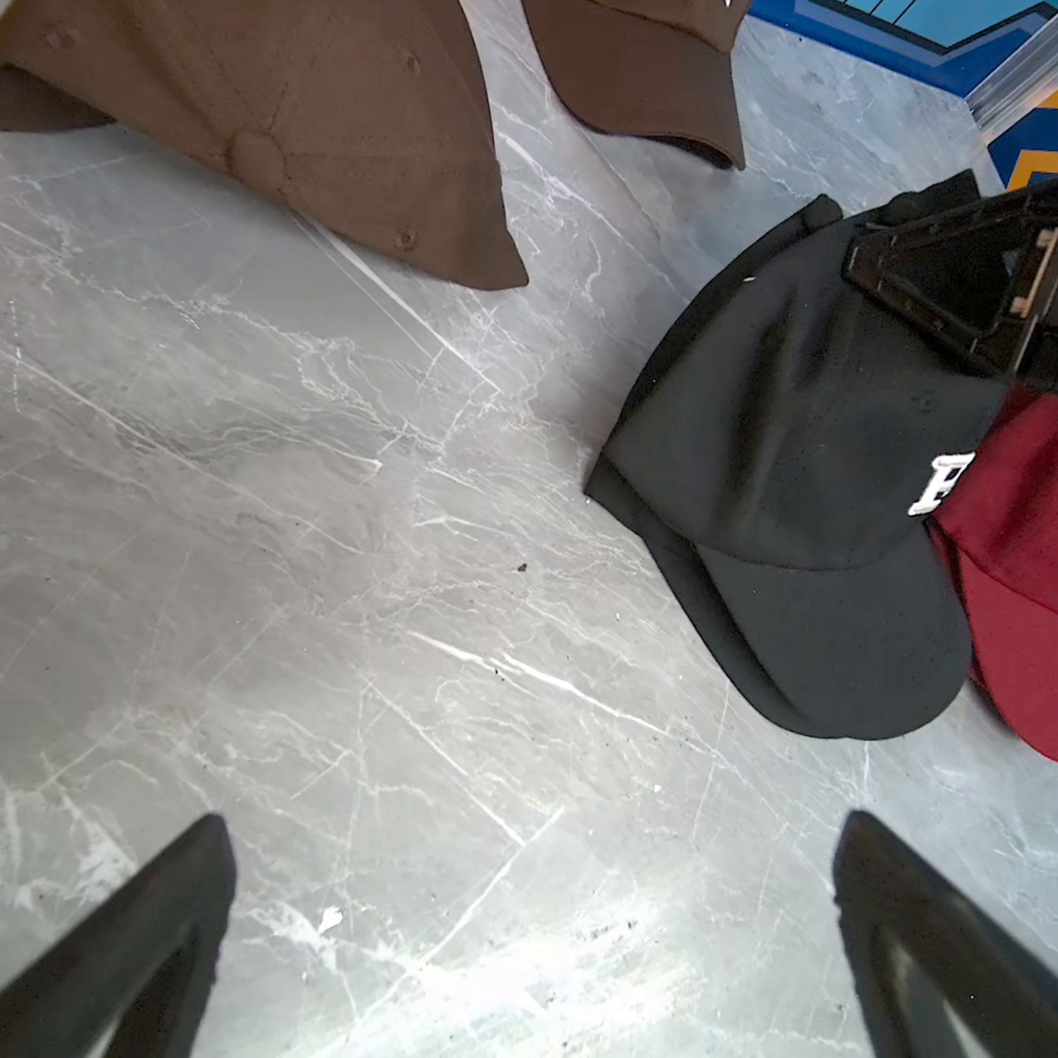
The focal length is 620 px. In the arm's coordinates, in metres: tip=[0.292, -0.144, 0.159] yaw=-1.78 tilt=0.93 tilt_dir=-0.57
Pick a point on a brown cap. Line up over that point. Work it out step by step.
Brown cap: pixel (300, 70)
Going straight down, the gripper lands at: (365, 800)
Error right in the picture ≈ -0.056 m
Error up in the picture ≈ 0.198 m
Picture right, in the arm's axes = (cos(yaw), sin(yaw)) = (cos(-1.78), sin(-1.78)) = (-0.208, -0.978)
Picture up, in the arm's axes = (-sin(yaw), cos(yaw)) = (0.978, -0.208)
Move = error right · picture right + error up · picture up = -0.056 · (-0.208, -0.978) + 0.198 · (0.978, -0.208) = (0.205, 0.014) m
Target = tip + move = (0.292, -0.144) + (0.205, 0.014) = (0.497, -0.130) m
Distance to move = √(0.205² + 0.014²) = 0.205 m
Lined up already (within 0.02 m)? 0.205 ≥ 0.02, so no
